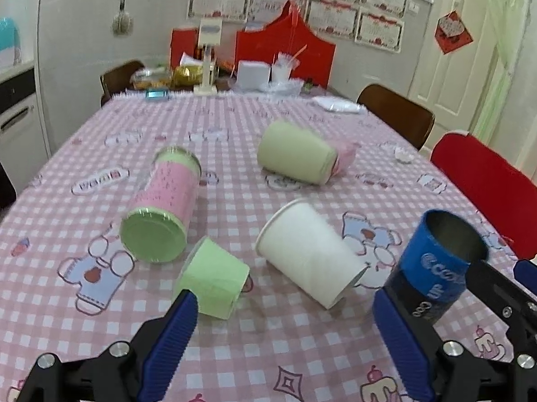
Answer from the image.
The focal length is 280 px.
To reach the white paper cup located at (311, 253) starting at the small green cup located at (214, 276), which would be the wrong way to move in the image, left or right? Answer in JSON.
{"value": "left"}

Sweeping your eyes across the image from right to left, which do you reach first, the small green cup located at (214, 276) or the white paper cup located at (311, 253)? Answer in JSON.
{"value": "the white paper cup"}

